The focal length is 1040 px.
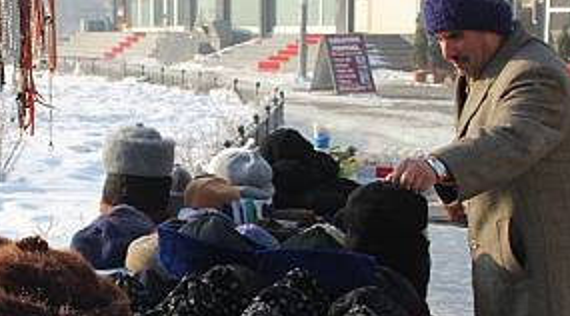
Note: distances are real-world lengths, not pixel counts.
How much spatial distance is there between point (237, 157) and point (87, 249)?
1.34 meters

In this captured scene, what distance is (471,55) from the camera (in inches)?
128

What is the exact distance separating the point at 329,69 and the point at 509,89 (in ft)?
65.7

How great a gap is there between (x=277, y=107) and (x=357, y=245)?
768 cm

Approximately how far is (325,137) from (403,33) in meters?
24.7

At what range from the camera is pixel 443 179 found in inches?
113

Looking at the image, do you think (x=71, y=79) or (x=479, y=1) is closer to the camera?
(x=479, y=1)

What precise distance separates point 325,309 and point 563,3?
2453 cm

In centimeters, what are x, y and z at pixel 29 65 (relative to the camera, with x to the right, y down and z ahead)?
(-117, -43, 470)

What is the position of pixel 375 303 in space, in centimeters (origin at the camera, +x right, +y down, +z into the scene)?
(26, 42, 301)

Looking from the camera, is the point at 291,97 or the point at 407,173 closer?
the point at 407,173

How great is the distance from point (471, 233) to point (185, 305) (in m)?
1.06

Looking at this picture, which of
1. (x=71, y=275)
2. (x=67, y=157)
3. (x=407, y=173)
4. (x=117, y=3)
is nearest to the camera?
(x=71, y=275)

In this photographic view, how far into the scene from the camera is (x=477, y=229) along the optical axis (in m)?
3.28

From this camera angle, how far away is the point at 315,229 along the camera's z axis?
3508mm

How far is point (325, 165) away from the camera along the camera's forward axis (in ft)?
17.1

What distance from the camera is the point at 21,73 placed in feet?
15.9

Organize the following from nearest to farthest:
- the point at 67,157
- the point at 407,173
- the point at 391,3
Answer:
the point at 407,173 → the point at 67,157 → the point at 391,3

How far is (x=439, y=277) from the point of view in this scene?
687 centimetres

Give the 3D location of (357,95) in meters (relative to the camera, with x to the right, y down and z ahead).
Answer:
(1.46, -1.28, 21.71)

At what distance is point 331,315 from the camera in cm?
295

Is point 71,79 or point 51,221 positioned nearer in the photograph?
point 51,221

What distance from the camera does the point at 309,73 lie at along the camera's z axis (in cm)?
2811
